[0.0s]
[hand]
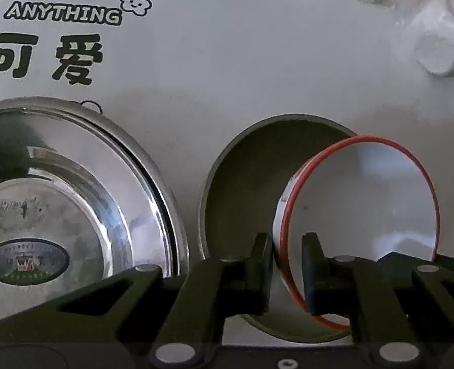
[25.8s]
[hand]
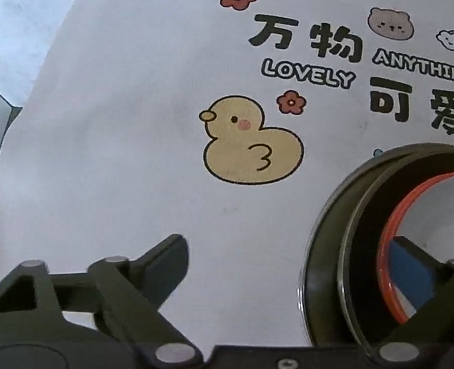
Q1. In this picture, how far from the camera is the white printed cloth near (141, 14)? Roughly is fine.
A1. roughly 0.29 m

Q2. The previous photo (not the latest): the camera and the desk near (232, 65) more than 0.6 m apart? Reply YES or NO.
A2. NO

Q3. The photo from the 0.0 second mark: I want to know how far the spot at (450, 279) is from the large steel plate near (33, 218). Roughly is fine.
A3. roughly 0.21 m

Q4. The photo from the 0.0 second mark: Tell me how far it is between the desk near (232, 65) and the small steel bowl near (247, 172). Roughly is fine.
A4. roughly 0.11 m

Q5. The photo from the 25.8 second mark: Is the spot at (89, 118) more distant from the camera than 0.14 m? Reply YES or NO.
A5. YES

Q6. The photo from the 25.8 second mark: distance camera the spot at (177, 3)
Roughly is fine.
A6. roughly 0.29 m

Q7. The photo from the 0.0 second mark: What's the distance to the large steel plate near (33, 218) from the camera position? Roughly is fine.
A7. roughly 0.20 m

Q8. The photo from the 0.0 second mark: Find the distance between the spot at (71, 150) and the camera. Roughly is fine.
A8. roughly 0.20 m

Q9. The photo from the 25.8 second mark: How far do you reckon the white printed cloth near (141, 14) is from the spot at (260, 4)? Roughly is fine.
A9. roughly 0.10 m

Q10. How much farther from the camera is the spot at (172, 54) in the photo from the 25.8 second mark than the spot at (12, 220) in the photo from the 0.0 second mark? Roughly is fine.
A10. 0.08 m

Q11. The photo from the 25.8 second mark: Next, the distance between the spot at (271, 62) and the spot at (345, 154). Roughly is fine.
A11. roughly 0.09 m

